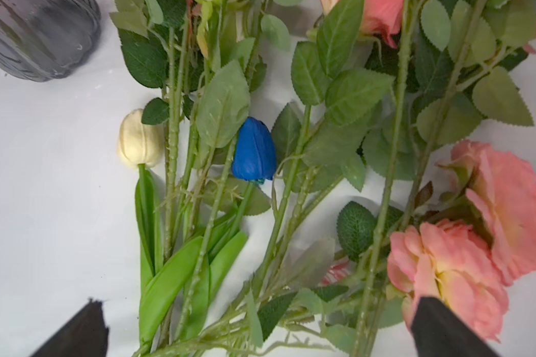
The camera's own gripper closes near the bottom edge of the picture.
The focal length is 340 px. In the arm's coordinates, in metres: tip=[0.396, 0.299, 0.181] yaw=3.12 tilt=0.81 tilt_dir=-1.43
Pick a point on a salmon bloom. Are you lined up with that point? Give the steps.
Salmon bloom: pixel (447, 272)
Where the gripper would land if it went straight down: (292, 291)
Error right in the image ≈ 0.084 m
Error up in the image ≈ 0.011 m
Image right, in the arm's axes = (cos(yaw), sin(yaw)) = (cos(3.12), sin(3.12)) = (-1.000, 0.022)
Image up, in the arm's axes = (-sin(yaw), cos(yaw)) = (-0.022, -1.000)
Move = error right × image right + error up × image up = 0.084 × (-1.000, 0.022) + 0.011 × (-0.022, -1.000) = (-0.084, -0.009) m
Goal = tip + move = (0.396, 0.299) + (-0.084, -0.009) = (0.312, 0.290) m
Distance to move = √((-0.084)² + (-0.009)²) = 0.084 m
Lined up (within 0.02 m)? 0.084 ≥ 0.02, so no
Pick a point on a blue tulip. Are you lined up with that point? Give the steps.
Blue tulip: pixel (254, 151)
Where the gripper would land if it went straight down: (292, 291)
Error right in the image ≈ -0.026 m
Error up in the image ≈ 0.083 m
Image right, in the arm's axes = (cos(yaw), sin(yaw)) = (cos(3.12), sin(3.12)) = (-1.000, 0.022)
Image up, in the arm's axes = (-sin(yaw), cos(yaw)) = (-0.022, -1.000)
Move = error right × image right + error up × image up = -0.026 × (-1.000, 0.022) + 0.083 × (-0.022, -1.000) = (0.024, -0.084) m
Goal = tip + move = (0.396, 0.299) + (0.024, -0.084) = (0.420, 0.215) m
Distance to move = √(0.024² + (-0.084)²) = 0.087 m
Lined up (within 0.02 m)? 0.087 ≥ 0.02, so no
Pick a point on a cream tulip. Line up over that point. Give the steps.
Cream tulip: pixel (140, 138)
Where the gripper would land if it went straight down: (292, 291)
Error right in the image ≈ -0.114 m
Error up in the image ≈ 0.098 m
Image right, in the arm's axes = (cos(yaw), sin(yaw)) = (cos(3.12), sin(3.12)) = (-1.000, 0.022)
Image up, in the arm's axes = (-sin(yaw), cos(yaw)) = (-0.022, -1.000)
Move = error right × image right + error up × image up = -0.114 × (-1.000, 0.022) + 0.098 × (-0.022, -1.000) = (0.112, -0.101) m
Goal = tip + move = (0.396, 0.299) + (0.112, -0.101) = (0.508, 0.198) m
Distance to move = √(0.112² + (-0.101)²) = 0.151 m
Lined up before the move (within 0.02 m)? 0.151 ≥ 0.02, so no
